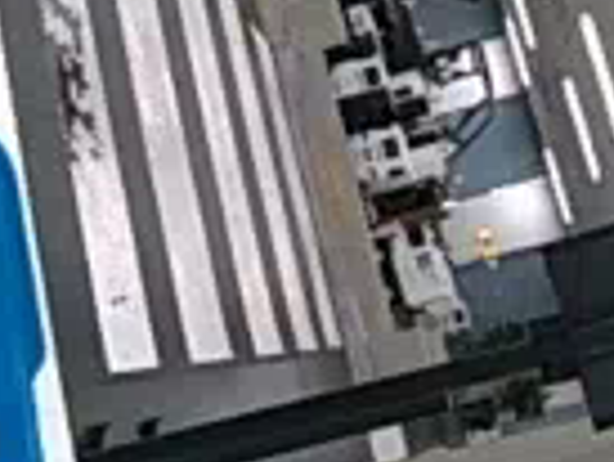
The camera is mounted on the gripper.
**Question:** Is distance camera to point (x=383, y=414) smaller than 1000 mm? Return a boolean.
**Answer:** false

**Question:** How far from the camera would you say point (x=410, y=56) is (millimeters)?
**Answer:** Approximately 7913 mm.

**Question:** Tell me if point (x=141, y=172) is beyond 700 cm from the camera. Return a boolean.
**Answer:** false

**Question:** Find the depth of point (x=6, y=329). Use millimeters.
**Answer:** Its depth is about 495 mm.

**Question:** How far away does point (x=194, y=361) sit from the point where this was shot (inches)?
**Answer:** It's roughly 137.3 in from the lens.

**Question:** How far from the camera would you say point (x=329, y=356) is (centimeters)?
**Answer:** 609.7 cm from the camera.

